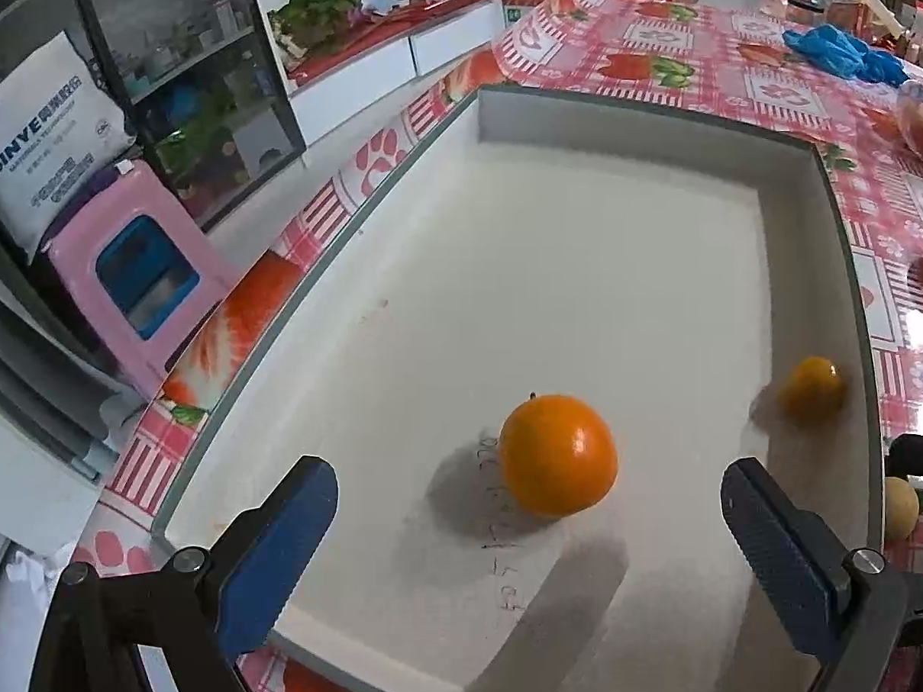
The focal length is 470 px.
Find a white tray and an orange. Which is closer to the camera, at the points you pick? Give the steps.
White tray: at (648, 263), depth ≈ 21.3 cm
Orange: at (555, 445), depth ≈ 12.3 cm
Depths: 12.3 < 21.3
Answer: orange
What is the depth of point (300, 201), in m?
1.229
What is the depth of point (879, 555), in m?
0.061
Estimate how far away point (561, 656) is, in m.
0.113
